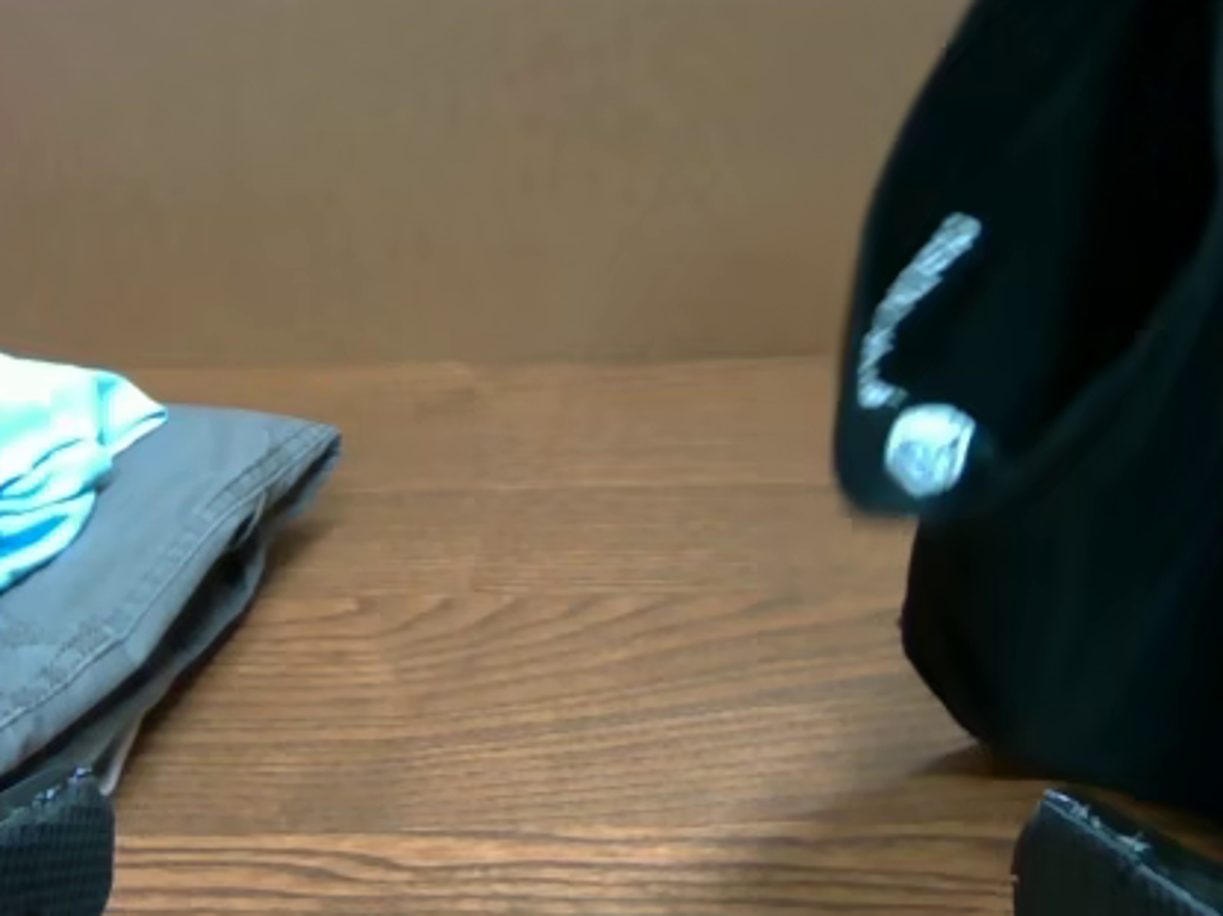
For a 3 cm opening, is the small white logo at (932, 434) narrow enough? Reply YES or NO. Answer: YES
What's the camera's distance to the black fabric at (1206, 605)? Answer: 24.0 cm
Tell me the distance from the viewpoint to the small white logo at (932, 434). Answer: 16.5 cm
